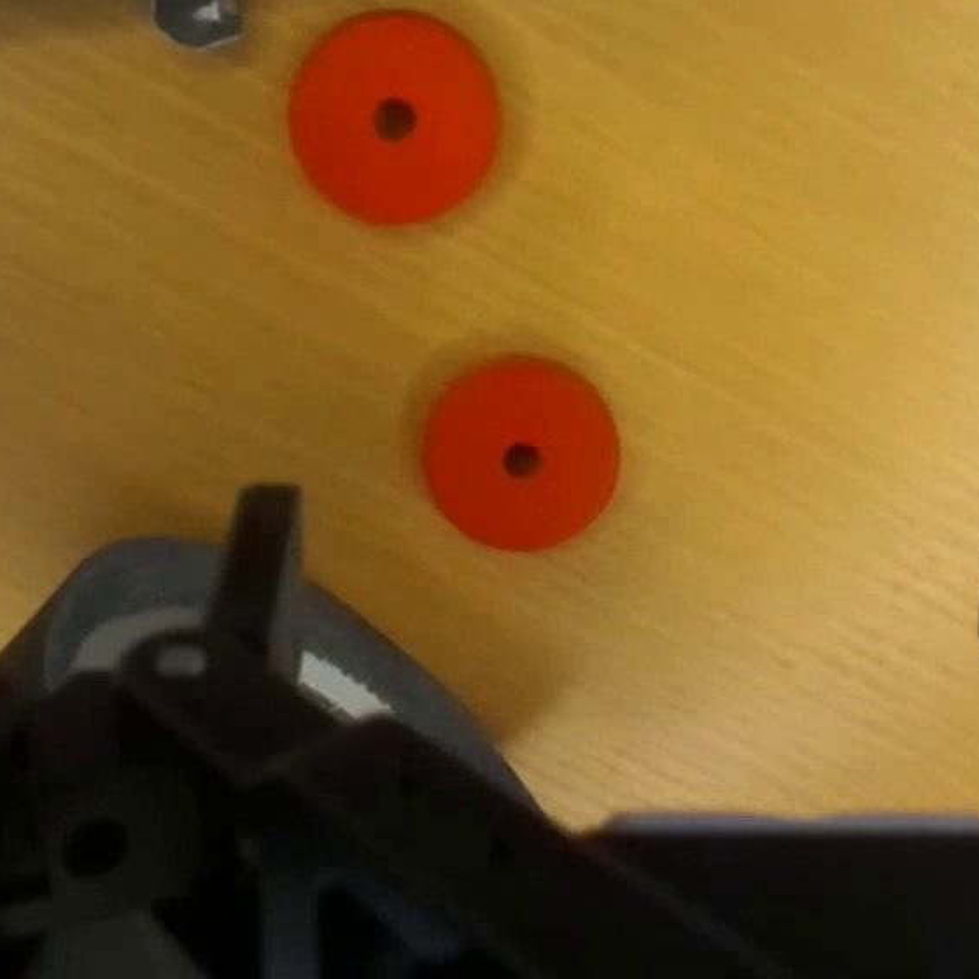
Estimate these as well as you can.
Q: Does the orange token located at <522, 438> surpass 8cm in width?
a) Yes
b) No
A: b)
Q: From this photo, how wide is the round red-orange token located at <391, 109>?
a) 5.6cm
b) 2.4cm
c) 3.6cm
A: c)
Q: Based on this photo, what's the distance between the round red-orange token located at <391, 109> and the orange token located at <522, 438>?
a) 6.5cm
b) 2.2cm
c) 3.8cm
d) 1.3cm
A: a)
